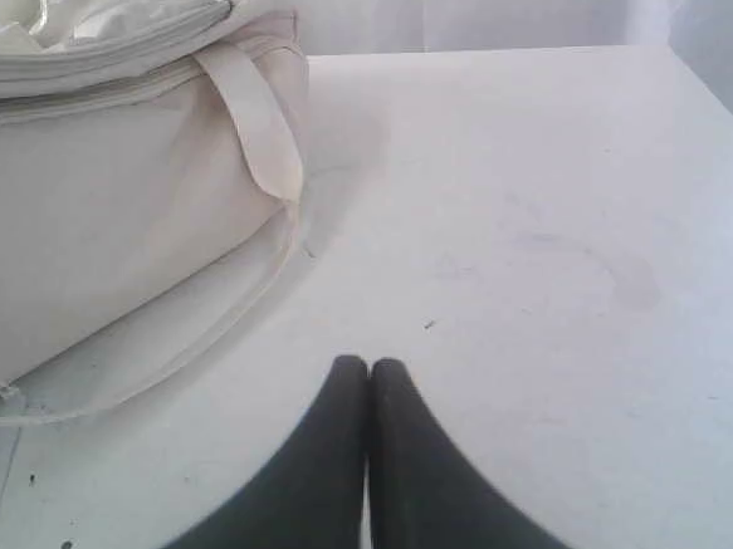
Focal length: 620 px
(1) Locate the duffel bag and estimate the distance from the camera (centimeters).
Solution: [108, 191], 34.0 cm
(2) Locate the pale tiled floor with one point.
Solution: Not visible.
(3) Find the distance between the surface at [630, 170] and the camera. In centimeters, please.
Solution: 47.3
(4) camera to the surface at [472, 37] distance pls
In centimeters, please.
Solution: 72.7
